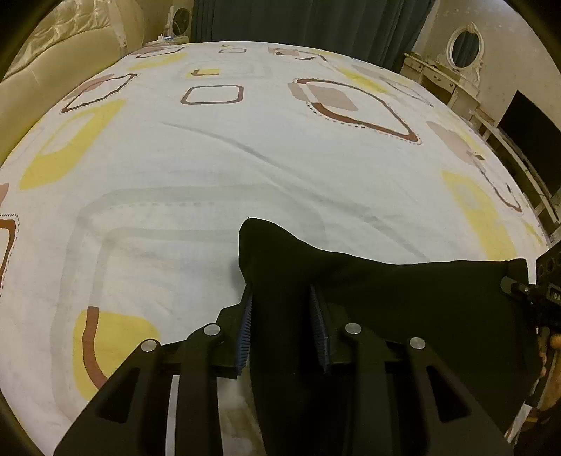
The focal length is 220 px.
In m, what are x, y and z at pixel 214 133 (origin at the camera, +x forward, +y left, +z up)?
(0.232, 0.083, 0.123)

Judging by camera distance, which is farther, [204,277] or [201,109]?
[201,109]

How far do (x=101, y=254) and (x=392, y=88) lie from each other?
922 millimetres

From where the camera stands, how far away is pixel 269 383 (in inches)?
3.22

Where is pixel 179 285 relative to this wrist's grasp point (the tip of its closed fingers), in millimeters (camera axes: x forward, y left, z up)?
(3, 71, -1)

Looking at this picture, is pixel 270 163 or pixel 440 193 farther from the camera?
pixel 440 193

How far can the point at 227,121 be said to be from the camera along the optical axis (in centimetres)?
25.1

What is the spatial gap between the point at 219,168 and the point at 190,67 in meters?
0.482

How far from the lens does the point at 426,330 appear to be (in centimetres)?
11.5

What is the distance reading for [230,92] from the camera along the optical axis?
1.027ft

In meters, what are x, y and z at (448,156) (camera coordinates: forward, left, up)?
(0.341, -0.363, 0.170)

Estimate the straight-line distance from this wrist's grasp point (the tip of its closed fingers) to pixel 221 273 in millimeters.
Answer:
45

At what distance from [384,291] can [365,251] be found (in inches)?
1.89

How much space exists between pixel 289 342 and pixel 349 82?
649 millimetres

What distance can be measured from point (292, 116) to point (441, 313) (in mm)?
302

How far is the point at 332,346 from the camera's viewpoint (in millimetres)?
65

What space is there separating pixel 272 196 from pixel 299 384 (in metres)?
0.150

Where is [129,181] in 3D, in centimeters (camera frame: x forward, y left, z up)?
(17.5, 15.8, 5.4)

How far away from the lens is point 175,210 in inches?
6.50

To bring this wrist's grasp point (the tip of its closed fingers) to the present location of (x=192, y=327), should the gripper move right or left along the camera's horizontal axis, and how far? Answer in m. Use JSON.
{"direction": "left", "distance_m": 0.058}

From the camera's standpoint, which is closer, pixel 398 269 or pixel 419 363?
pixel 419 363

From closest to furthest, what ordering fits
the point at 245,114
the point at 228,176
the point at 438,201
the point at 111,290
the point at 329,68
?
the point at 111,290 → the point at 228,176 → the point at 438,201 → the point at 245,114 → the point at 329,68

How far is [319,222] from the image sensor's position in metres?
0.180

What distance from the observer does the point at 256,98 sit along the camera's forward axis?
30.7 centimetres

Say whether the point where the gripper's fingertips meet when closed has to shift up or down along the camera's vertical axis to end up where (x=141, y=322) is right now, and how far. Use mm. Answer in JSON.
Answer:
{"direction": "down", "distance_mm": 26}

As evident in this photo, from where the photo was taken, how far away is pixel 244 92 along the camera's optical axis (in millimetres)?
316

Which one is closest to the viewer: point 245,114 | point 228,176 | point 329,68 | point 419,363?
point 419,363
